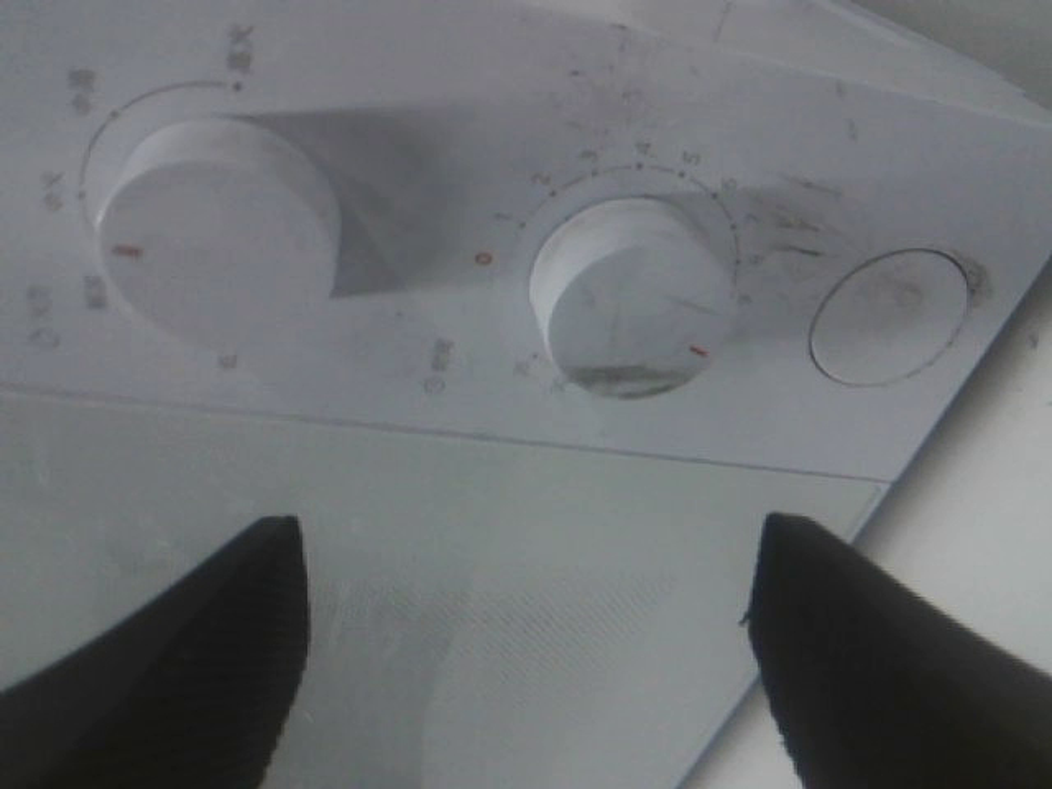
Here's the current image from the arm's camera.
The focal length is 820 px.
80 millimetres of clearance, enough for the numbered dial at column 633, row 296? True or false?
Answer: True
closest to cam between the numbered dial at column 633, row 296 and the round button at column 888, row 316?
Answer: The numbered dial
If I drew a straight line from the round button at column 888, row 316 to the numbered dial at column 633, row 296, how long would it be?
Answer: 68 millimetres
